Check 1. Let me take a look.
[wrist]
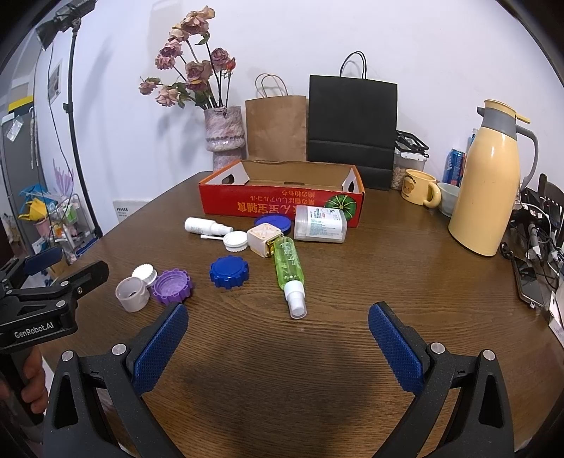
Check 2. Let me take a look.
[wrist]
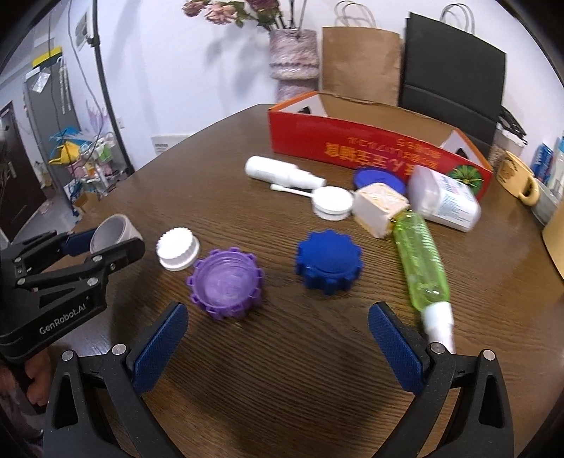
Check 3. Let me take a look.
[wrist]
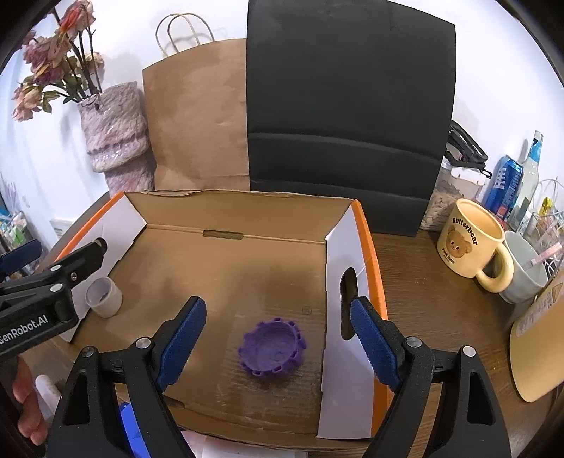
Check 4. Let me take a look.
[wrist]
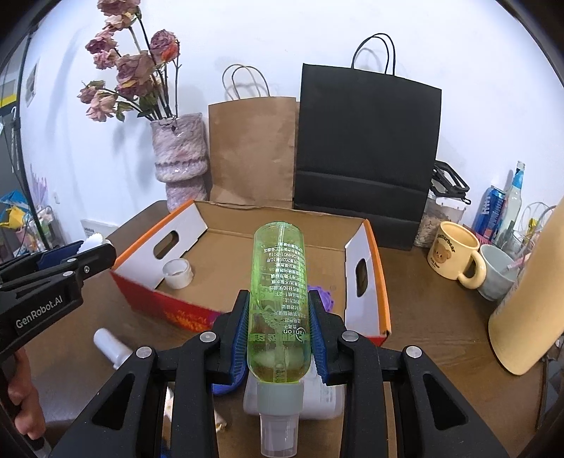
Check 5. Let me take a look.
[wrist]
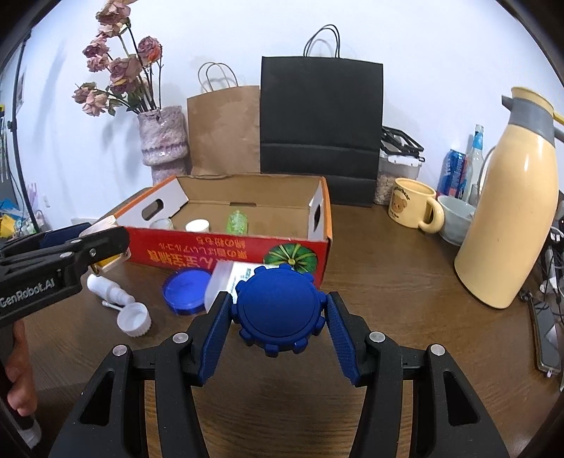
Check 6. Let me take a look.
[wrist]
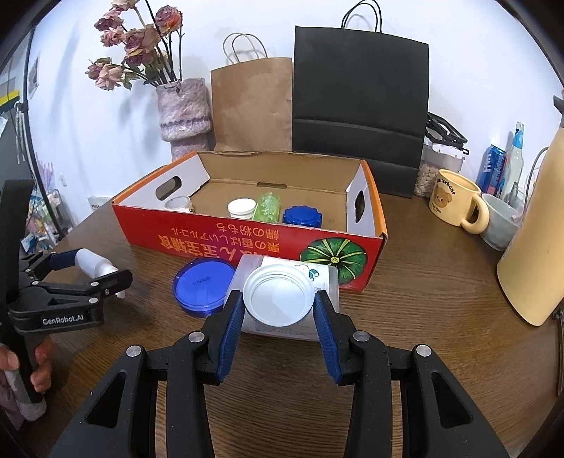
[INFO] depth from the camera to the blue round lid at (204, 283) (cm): 19.3
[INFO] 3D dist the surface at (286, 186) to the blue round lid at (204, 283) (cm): 25.7
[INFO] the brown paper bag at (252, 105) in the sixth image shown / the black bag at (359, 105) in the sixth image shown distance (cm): 22.3
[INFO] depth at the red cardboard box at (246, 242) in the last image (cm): 19.6
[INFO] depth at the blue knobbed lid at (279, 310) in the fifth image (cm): 10.7
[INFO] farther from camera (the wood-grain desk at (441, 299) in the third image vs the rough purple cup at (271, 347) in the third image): wood-grain desk
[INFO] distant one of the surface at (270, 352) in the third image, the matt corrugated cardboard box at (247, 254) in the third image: matt corrugated cardboard box at (247, 254) in the third image
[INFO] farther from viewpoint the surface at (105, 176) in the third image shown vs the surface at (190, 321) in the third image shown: surface at (105, 176) in the third image shown
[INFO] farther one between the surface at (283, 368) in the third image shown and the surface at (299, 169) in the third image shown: surface at (299, 169) in the third image shown
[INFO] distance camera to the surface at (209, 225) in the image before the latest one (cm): 35.1
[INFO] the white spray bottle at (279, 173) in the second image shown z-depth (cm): 23.3
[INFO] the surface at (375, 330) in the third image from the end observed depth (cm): 17.5
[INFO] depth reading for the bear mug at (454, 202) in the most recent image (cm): 27.7
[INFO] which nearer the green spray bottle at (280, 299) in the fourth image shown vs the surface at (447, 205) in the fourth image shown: green spray bottle at (280, 299) in the fourth image shown
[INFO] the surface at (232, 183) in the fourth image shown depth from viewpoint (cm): 46.4
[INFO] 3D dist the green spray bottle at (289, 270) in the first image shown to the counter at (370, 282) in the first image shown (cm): 11.4
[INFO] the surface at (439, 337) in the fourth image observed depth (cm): 21.2
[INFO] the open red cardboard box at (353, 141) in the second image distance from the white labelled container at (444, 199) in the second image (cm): 13.4
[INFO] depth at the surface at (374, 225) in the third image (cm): 28.7
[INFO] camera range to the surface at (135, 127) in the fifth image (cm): 52.7
